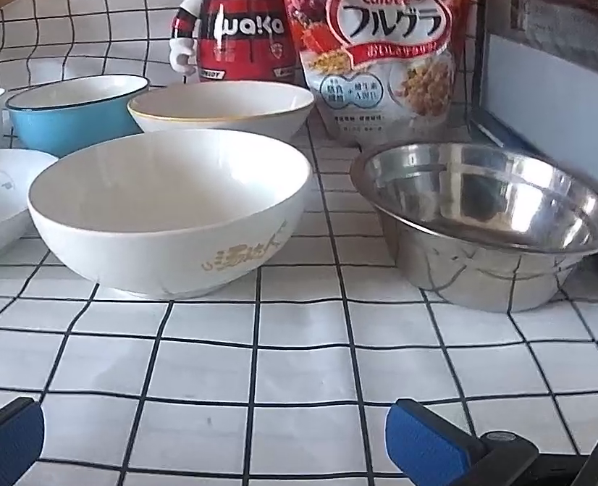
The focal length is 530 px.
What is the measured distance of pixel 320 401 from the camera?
23.0cm

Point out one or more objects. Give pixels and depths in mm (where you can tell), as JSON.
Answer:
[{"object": "gold-rimmed white bowl", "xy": [221, 109]}, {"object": "red cereal bag", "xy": [380, 19], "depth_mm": 501}, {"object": "checked tablecloth", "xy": [206, 403], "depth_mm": 225}, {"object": "steel bowl", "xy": [489, 221], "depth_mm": 357}, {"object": "large white bowl", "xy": [170, 211], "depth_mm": 362}, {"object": "blue bowl", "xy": [76, 113], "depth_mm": 418}]

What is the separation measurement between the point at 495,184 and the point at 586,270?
88mm

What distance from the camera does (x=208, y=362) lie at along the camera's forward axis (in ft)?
0.818

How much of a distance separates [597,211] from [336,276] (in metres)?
0.173

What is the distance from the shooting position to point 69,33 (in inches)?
23.58

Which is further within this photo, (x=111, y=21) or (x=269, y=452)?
(x=111, y=21)

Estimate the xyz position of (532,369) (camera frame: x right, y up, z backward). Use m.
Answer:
(0.120, -0.061, -0.250)

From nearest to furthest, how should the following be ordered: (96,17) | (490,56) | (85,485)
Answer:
(85,485), (490,56), (96,17)

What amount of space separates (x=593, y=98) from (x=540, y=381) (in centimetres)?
22.0

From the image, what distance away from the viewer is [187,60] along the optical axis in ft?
1.680

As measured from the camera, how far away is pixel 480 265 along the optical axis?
278mm

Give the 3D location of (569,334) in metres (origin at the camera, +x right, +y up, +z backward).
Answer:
(0.154, -0.048, -0.275)

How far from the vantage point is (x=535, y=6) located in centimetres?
42.4

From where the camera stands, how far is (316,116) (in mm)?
610

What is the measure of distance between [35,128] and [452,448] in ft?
1.437

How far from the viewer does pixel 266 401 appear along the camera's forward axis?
229 mm

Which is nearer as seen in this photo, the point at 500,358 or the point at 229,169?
the point at 500,358
